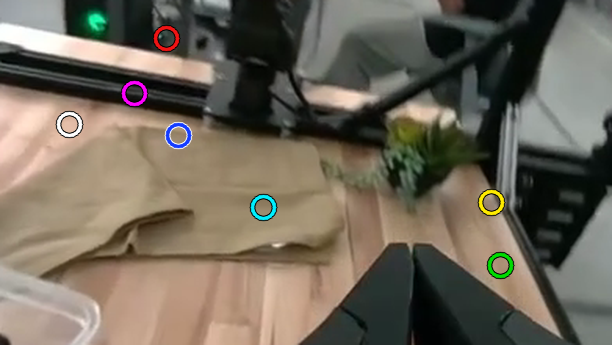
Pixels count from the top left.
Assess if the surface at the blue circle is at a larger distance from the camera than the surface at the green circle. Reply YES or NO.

YES

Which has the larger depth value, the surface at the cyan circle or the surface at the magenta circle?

surface at the magenta circle

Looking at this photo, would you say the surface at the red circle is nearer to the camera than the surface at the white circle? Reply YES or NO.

NO

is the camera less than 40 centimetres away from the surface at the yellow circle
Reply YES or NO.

NO

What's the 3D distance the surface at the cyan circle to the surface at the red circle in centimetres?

179.5

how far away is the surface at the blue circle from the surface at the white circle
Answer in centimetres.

13.0

